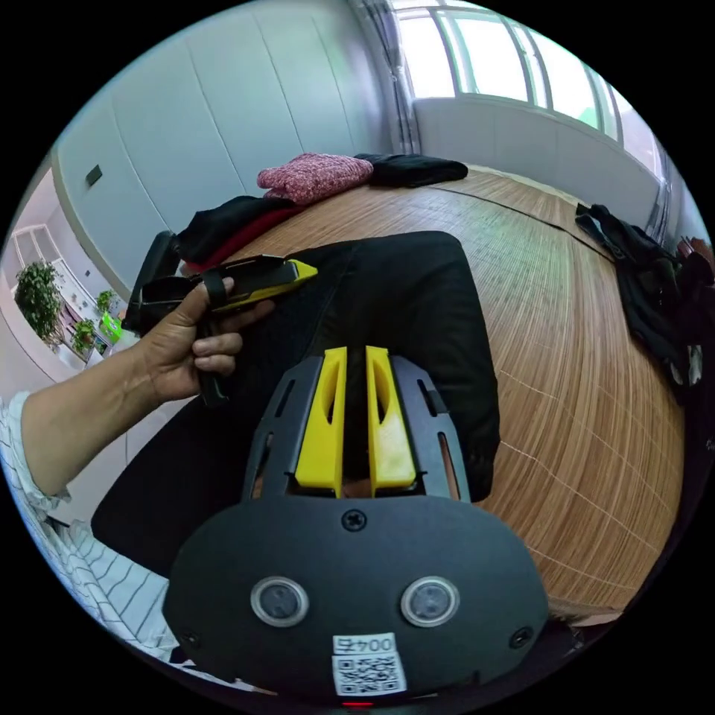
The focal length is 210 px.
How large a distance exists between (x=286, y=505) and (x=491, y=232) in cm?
65.0

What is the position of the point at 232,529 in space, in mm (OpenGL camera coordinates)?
(-34, -45, -40)

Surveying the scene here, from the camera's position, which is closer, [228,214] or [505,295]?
[505,295]

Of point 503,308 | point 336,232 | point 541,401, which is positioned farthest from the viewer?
point 336,232

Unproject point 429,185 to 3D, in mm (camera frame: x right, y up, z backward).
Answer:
(316, 767, -674)

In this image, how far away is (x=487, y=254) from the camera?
369 mm

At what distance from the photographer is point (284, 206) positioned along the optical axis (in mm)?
677

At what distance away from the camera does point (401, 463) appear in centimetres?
6.5

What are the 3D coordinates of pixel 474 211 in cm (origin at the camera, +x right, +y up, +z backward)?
(37.4, 48.0, -49.3)

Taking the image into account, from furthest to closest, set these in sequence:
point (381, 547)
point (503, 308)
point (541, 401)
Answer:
point (503, 308) → point (541, 401) → point (381, 547)

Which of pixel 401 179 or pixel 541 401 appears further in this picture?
pixel 401 179

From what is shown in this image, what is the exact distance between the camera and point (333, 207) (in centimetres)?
66.4

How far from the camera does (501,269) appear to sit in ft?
1.113

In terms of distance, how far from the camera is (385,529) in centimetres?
4.2

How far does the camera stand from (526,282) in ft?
1.024

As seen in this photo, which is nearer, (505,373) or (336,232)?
(505,373)

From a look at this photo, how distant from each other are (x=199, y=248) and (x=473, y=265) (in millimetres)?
840

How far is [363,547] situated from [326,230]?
2.223 ft

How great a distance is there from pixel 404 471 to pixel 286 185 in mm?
982

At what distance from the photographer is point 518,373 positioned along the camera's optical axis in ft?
0.766

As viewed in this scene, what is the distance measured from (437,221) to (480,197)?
353mm

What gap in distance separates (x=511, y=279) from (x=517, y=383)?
0.752 feet

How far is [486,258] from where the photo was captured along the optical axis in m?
0.363
